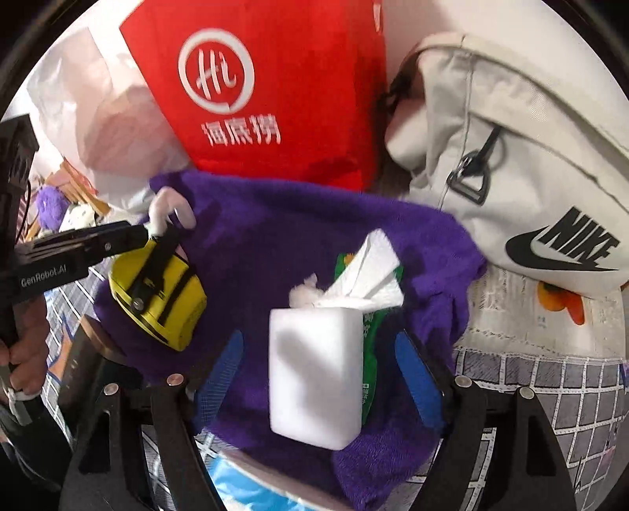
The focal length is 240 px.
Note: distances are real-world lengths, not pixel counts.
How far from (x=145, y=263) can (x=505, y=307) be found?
13.02 inches

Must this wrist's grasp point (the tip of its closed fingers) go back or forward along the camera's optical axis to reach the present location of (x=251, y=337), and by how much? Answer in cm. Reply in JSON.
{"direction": "forward", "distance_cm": 5.4}

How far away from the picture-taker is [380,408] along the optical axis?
130 millimetres

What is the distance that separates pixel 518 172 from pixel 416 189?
100 mm

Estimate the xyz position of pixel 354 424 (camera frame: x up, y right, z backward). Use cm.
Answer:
(-8.4, 1.9, -10.9)

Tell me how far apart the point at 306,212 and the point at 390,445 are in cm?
20.3

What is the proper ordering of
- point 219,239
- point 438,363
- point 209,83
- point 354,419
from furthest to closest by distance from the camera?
point 219,239 → point 209,83 → point 354,419 → point 438,363

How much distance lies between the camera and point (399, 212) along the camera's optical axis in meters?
0.186

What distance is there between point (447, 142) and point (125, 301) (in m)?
0.307

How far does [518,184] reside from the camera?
4.68 inches

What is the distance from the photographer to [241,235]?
0.237m

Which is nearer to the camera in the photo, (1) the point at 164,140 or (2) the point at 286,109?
(2) the point at 286,109

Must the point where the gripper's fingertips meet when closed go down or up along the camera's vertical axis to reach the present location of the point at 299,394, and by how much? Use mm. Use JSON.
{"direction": "down", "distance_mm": 29}

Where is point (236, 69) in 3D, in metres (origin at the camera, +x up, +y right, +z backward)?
(0.153, -0.064, -0.132)

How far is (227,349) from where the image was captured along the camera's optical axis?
0.090 m

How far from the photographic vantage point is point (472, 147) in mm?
133

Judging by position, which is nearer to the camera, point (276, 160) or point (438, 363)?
point (438, 363)

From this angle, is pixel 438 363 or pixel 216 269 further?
pixel 216 269

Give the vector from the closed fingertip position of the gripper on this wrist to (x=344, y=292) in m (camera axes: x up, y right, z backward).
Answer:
(0.020, 0.015, -0.031)

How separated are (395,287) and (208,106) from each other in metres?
0.223

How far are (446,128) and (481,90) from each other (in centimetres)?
4.5

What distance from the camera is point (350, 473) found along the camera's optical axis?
0.099m

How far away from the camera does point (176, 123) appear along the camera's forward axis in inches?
8.04

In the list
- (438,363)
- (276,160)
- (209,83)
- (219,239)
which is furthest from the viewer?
(219,239)

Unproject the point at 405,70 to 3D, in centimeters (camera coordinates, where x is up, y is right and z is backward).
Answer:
(17.3, 7.6, -15.1)

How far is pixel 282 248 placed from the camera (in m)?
0.221

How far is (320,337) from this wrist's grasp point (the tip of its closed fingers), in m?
0.012
